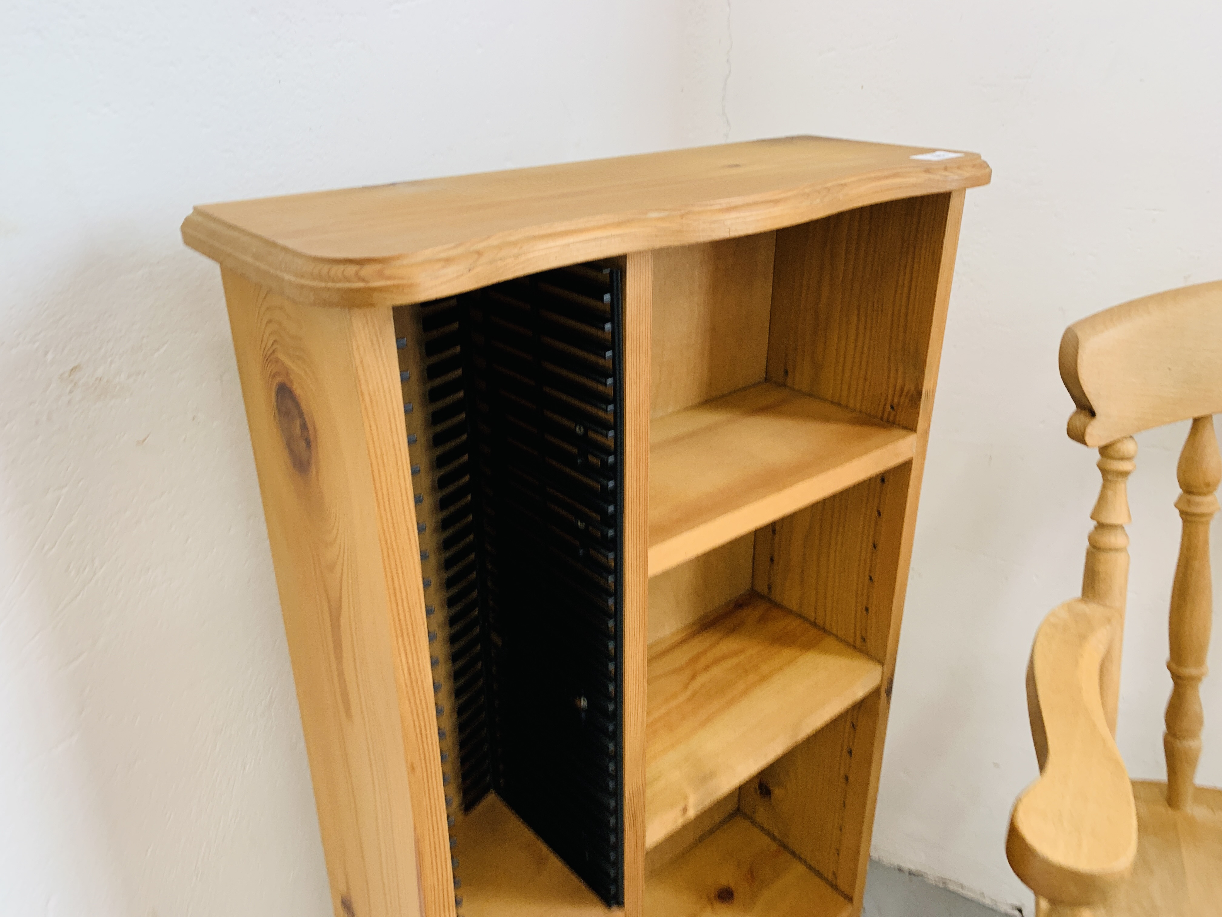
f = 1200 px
How long do you think the vertical divider panel near (555, 553) is?
A. 136.2 centimetres
B. 31.8 centimetres
C. 83.8 centimetres
D. 51.6 centimetres
Answer: D. 51.6 centimetres
What's the straight distance from the vertical divider panel near (555, 553) over to the turned spindle near (1111, 559)?
A. 28.9 centimetres
B. 16.8 centimetres
C. 9.8 centimetres
D. 49.6 centimetres
Answer: D. 49.6 centimetres
How broad is the turned spindle near (1111, 559)?
A. 6.2 centimetres
B. 3.7 centimetres
C. 10.3 centimetres
Answer: B. 3.7 centimetres
What's the actual width across the vertical divider panel near (555, 553)?
A. 14.1 centimetres
B. 8.3 centimetres
C. 4.9 centimetres
Answer: A. 14.1 centimetres
I want to know how far the turned spindle near (1111, 559) is from the camera.
A. 105.7 centimetres
B. 64.7 centimetres
Answer: A. 105.7 centimetres
Estimate the camera's range to the vertical divider panel near (555, 553).
A. 96.5 centimetres
B. 46.8 centimetres
Answer: A. 96.5 centimetres
